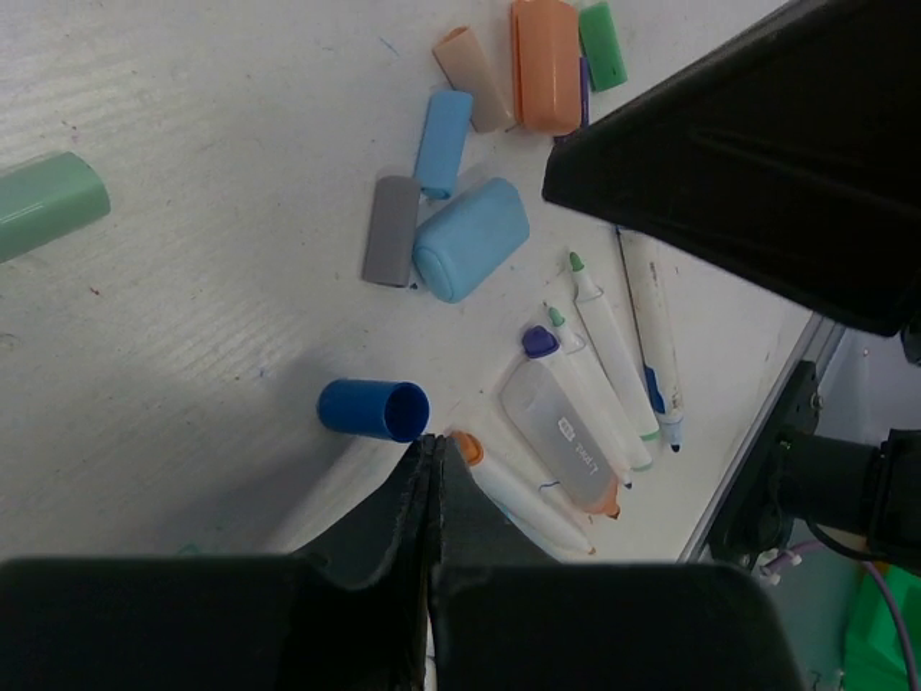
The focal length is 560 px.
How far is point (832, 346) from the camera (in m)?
0.520
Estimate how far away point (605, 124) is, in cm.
12.2
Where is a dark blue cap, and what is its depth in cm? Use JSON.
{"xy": [538, 341], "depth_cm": 20.9}
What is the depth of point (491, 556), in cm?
7.4
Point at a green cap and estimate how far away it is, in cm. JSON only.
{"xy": [52, 195], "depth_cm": 10.0}
